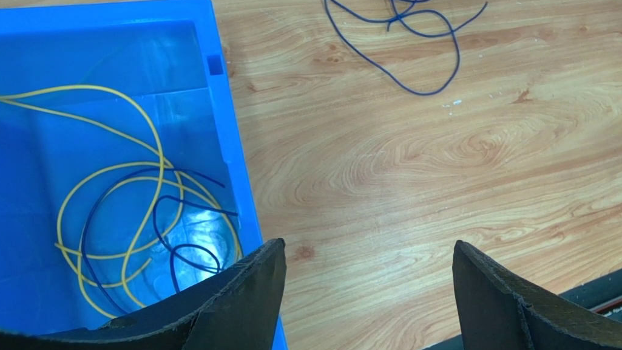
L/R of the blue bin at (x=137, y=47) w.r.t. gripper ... Left.
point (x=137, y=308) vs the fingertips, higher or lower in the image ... Lower.
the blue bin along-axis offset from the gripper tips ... 12.6 centimeters.
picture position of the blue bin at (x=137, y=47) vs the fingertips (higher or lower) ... Higher.
